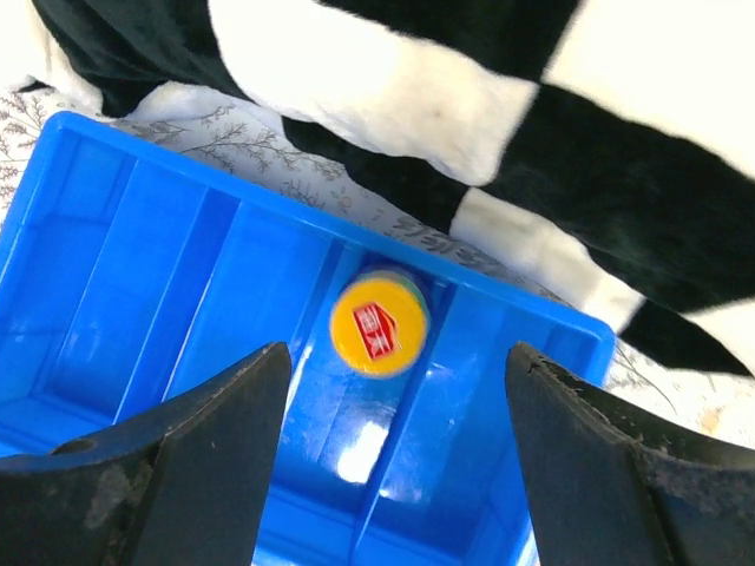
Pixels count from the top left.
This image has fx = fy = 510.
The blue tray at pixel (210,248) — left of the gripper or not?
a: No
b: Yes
b
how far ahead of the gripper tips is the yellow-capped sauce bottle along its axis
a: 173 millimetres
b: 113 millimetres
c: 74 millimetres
c
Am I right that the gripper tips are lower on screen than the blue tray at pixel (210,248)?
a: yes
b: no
a
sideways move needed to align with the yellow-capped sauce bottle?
left: 8 millimetres
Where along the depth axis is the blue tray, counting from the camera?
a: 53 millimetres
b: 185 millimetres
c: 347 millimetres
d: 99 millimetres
c
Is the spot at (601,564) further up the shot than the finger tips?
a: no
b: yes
a
